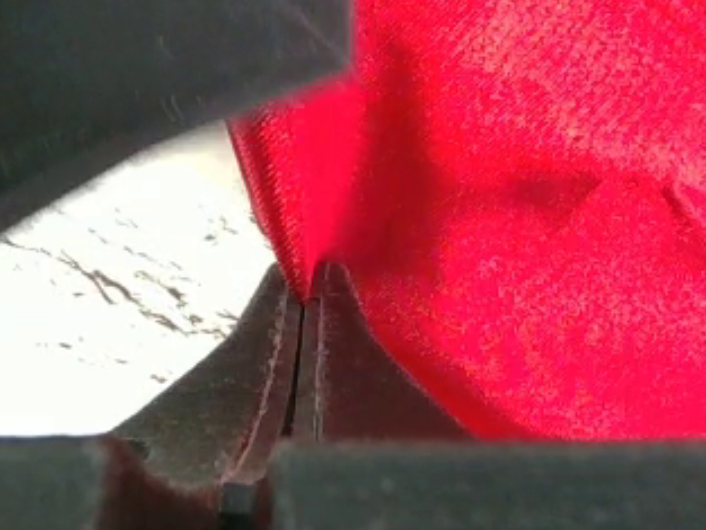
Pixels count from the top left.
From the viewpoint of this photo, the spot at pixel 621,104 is 13.9 cm away.
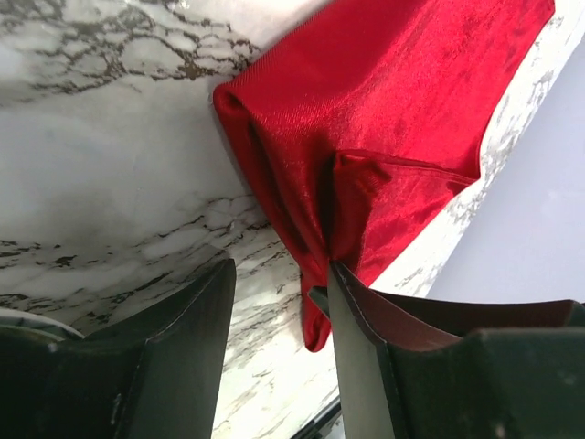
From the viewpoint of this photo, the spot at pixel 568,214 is 53.3 cm away.
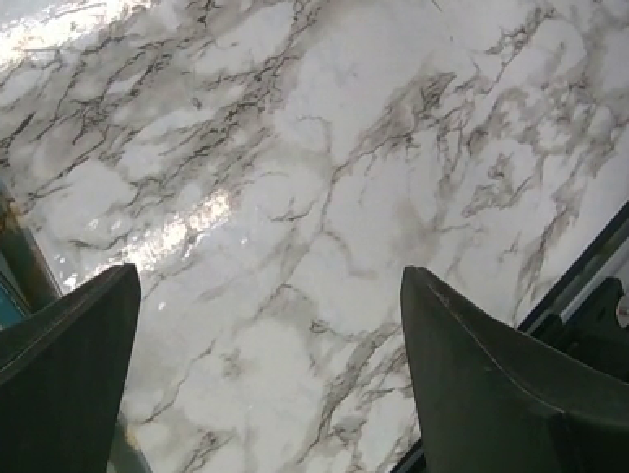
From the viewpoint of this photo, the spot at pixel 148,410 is 32.1 cm away.
